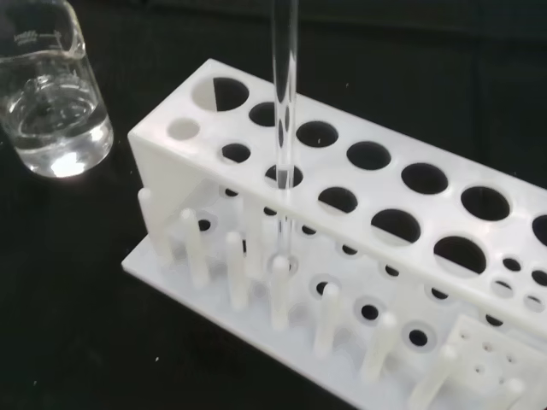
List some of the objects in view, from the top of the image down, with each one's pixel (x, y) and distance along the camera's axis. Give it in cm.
glass beaker: [53, 112], 32.3 cm
white test tube rack: [175, 225], 31.9 cm

